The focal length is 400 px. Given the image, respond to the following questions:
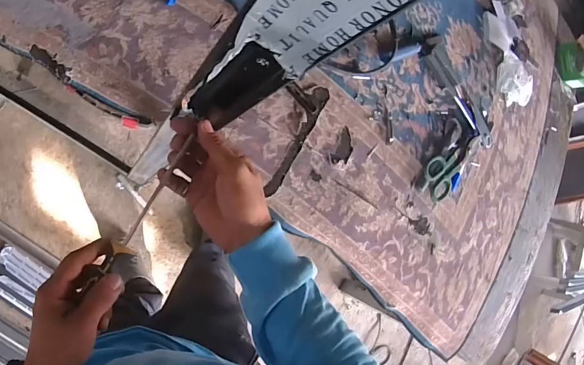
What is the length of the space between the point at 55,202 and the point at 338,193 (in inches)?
37.46

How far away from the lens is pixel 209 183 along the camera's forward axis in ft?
1.430

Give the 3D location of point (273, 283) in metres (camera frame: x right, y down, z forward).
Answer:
(-0.017, 0.101, 0.395)

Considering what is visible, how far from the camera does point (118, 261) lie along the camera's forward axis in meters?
0.357

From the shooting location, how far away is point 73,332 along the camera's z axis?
0.295 meters

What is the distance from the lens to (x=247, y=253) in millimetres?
396

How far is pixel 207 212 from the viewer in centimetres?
42.2

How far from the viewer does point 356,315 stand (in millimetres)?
1626

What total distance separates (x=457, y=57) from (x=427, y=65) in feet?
0.400

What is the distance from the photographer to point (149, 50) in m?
0.550

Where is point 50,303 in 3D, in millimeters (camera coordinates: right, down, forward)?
(-217, 110, 302)

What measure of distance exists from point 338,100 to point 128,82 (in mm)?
347

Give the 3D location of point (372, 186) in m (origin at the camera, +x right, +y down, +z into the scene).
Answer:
(0.147, 0.004, 0.711)

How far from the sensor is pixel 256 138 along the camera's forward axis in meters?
0.616

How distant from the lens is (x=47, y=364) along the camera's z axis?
279 mm

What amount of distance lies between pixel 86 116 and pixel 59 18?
0.742 metres
